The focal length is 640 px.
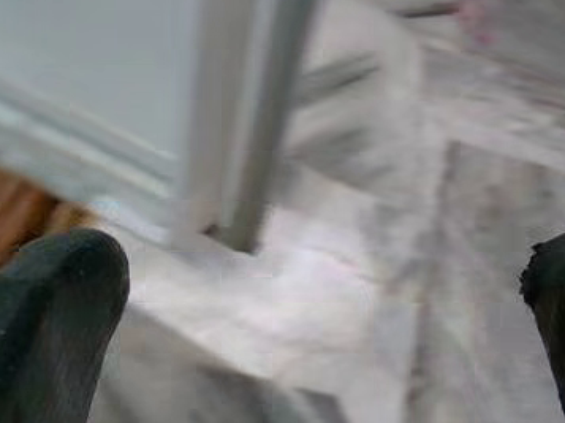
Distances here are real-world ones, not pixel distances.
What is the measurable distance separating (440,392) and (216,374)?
12.96 inches

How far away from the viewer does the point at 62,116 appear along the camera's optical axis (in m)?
0.636

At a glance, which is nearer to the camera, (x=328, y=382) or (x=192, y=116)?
(x=192, y=116)

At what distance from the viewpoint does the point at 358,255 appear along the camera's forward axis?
1.058 metres

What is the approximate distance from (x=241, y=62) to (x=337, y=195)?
26.15 inches

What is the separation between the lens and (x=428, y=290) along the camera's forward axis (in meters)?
1.039

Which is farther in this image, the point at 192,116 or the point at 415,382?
the point at 415,382

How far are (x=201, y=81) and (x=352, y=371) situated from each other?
59.2cm

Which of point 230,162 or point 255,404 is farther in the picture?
point 255,404

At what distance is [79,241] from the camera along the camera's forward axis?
95 millimetres

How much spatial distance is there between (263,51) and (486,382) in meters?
0.682

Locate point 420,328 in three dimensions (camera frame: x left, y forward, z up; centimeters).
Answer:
(-21.3, 99.2, -18.1)

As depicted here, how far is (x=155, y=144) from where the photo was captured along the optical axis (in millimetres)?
614

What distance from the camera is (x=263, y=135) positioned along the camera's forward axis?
0.550 metres

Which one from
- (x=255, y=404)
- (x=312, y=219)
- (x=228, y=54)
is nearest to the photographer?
(x=228, y=54)

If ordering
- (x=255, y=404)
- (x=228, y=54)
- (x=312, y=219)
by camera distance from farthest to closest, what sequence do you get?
1. (x=312, y=219)
2. (x=255, y=404)
3. (x=228, y=54)

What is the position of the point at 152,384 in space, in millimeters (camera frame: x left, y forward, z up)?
(177, 865, -235)

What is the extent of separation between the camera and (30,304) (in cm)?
6.9

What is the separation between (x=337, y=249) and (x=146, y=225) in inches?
19.96

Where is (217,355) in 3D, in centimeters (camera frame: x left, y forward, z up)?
(9.2, 90.4, -20.4)

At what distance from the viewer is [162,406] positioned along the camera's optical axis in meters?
0.850

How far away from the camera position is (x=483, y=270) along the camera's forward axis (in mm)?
1093

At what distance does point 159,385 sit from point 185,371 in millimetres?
41
